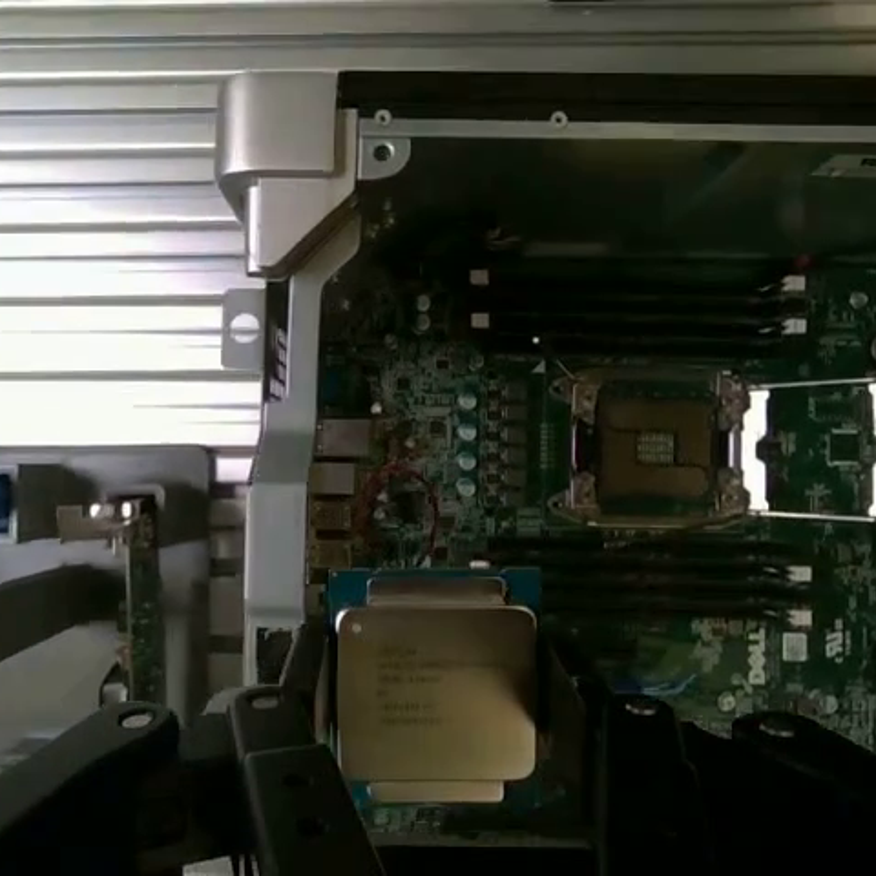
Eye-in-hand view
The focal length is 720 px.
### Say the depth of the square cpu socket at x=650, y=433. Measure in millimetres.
349 millimetres

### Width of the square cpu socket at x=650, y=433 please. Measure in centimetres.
7.5 centimetres

